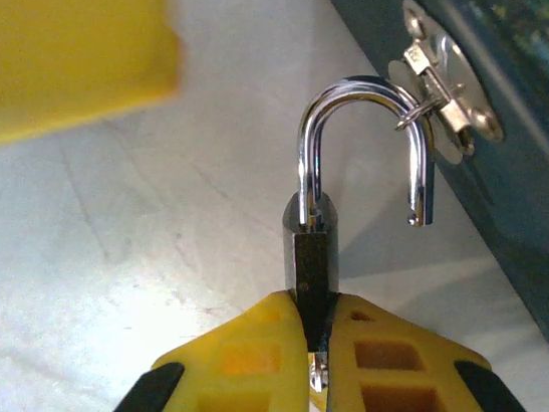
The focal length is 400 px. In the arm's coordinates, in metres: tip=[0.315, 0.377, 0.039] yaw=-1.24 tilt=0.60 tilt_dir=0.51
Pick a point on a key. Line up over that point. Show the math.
Key: at (316, 372)
Spot straight below the gripper: (326, 302)
Gap right in the image ≈ -0.001 m
Gap up in the image ≈ -0.011 m
Image right, in the arm's axes = (cos(yaw), sin(yaw)) = (cos(-1.24), sin(-1.24)) = (0.325, -0.946)
Image up, in the arm's axes = (-sin(yaw), cos(yaw)) = (0.946, 0.325)
Move = gap right × image right + gap up × image up = -0.001 × (0.325, -0.946) + (-0.011) × (0.946, 0.325) = (-0.011, -0.003) m
New position = tip + move = (0.315, 0.377) + (-0.011, -0.003) = (0.304, 0.374) m
Length of the move = √((-0.011)² + (-0.003)²) = 0.011 m
Lined up before moving (within 0.02 m)? 0.011 < 0.02, so yes
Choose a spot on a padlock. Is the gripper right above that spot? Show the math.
Padlock: at (311, 252)
Spot straight below the gripper: (326, 302)
Gap right in the image ≈ 0.001 m
Gap up in the image ≈ 0.018 m
Image right, in the arm's axes = (cos(yaw), sin(yaw)) = (cos(-1.24), sin(-1.24)) = (0.325, -0.946)
Image up, in the arm's axes = (-sin(yaw), cos(yaw)) = (0.946, 0.325)
Move = gap right × image right + gap up × image up = 0.001 × (0.325, -0.946) + 0.018 × (0.946, 0.325) = (0.017, 0.005) m
New position = tip + move = (0.315, 0.377) + (0.017, 0.005) = (0.332, 0.382) m
Length of the move = √(0.017² + 0.005²) = 0.018 m
Lined up (within 0.02 m)? 0.018 < 0.02, so yes
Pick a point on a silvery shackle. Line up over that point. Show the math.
Silvery shackle: at (364, 94)
Spot straight below the gripper: (326, 302)
Gap right in the image ≈ 0.012 m
Gap up in the image ≈ 0.047 m
Image right, in the arm's axes = (cos(yaw), sin(yaw)) = (cos(-1.24), sin(-1.24)) = (0.325, -0.946)
Image up, in the arm's axes = (-sin(yaw), cos(yaw)) = (0.946, 0.325)
Move = gap right × image right + gap up × image up = 0.012 × (0.325, -0.946) + 0.047 × (0.946, 0.325) = (0.048, 0.004) m
New position = tip + move = (0.315, 0.377) + (0.048, 0.004) = (0.363, 0.381) m
Length of the move = √(0.048² + 0.004²) = 0.048 m
Lined up before moving (within 0.02 m)? 0.048 ≥ 0.02, so no
